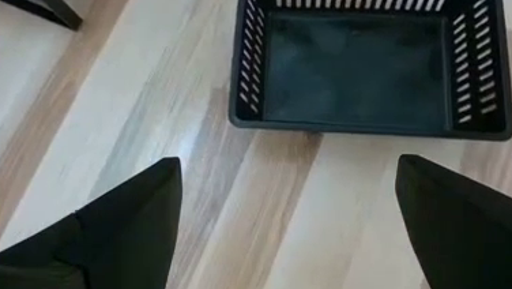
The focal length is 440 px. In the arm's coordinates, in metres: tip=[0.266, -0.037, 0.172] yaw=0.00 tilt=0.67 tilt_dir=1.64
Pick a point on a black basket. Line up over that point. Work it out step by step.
Black basket: at (372, 33)
Going straight down, the gripper lands at: (280, 219)
Gap right in the image: about 0.070 m
Gap up in the image: about 0.128 m
Image right, in the arm's axes = (cos(yaw), sin(yaw)) = (cos(0.00), sin(0.00)) = (1.000, 0.000)
Image up, in the arm's axes = (-sin(yaw), cos(yaw)) = (0.000, 1.000)
Move = gap right * image right + gap up * image up = 0.070 * (1.000, 0.000) + 0.128 * (0.000, 1.000) = (0.070, 0.128) m
Goal = tip + move = (0.266, -0.037) + (0.070, 0.128) = (0.336, 0.091) m
Distance to move = sqrt(0.070^2 + 0.128^2) = 0.146 m
Lined up before the move (within 0.02 m)? 0.146 >= 0.02, so no
